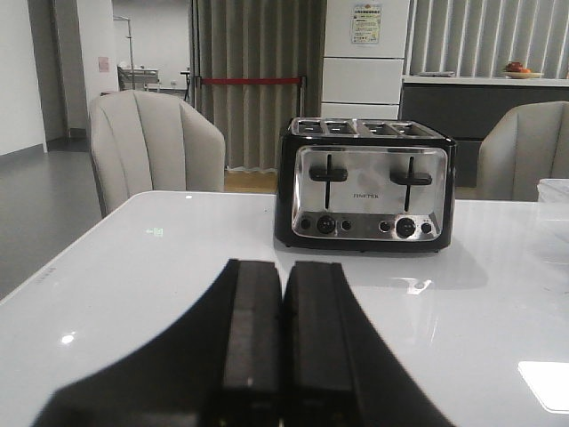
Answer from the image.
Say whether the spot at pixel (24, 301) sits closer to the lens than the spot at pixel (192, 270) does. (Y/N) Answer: Y
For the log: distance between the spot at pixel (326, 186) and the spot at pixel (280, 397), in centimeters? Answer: 55.7
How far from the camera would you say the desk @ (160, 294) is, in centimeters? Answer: 52.9
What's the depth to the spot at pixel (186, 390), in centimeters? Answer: 6.3
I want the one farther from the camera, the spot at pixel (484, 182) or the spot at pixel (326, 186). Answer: spot at pixel (484, 182)
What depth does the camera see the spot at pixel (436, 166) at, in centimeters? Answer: 61.4
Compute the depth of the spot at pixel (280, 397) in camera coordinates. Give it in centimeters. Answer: 7.1
